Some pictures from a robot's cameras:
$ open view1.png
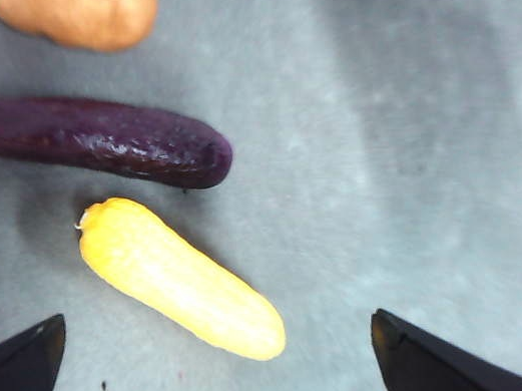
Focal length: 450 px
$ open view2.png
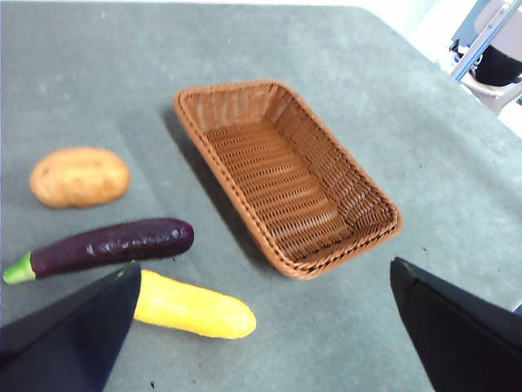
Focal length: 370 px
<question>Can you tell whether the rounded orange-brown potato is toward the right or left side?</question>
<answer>left</answer>
